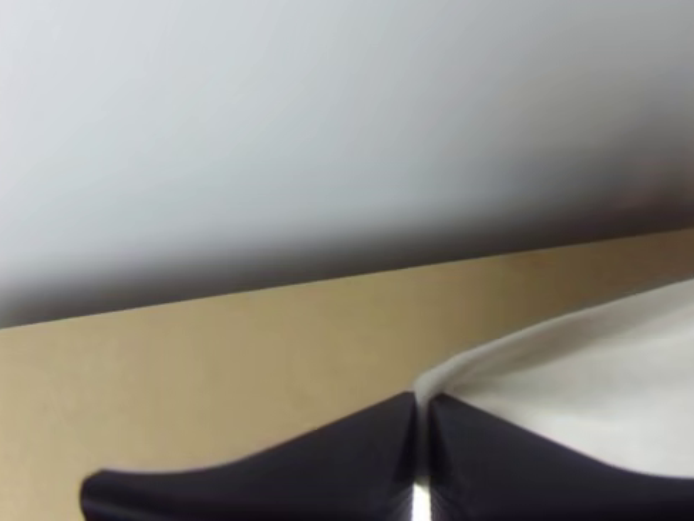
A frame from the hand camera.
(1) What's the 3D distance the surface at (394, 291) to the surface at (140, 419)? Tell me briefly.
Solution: Roughly 8.9 inches.
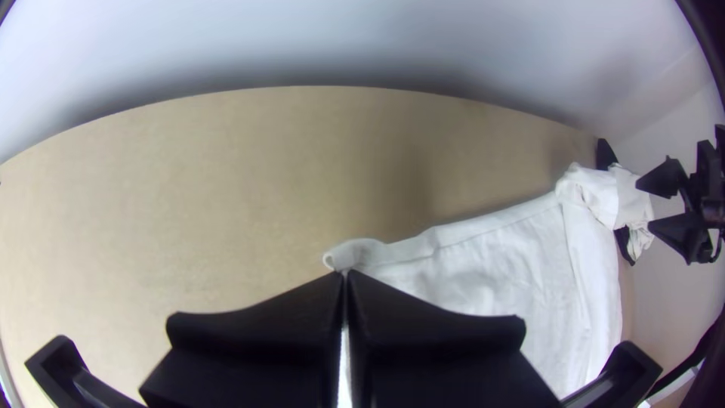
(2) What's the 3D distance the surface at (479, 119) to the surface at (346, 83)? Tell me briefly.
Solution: Roughly 7.6 inches.
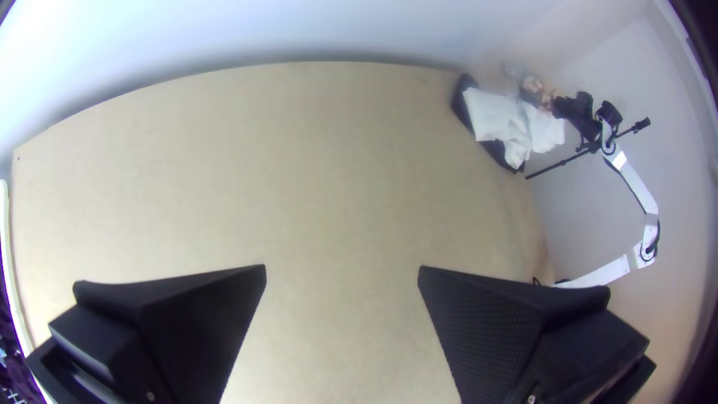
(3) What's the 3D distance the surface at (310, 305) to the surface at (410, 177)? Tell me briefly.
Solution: Roughly 10.7 inches.
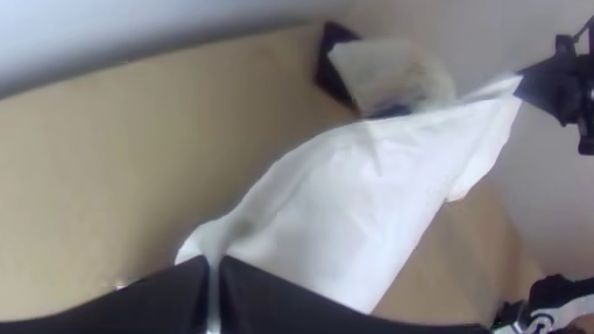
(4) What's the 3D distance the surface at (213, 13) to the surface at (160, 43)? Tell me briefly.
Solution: Roughly 4.9 inches.
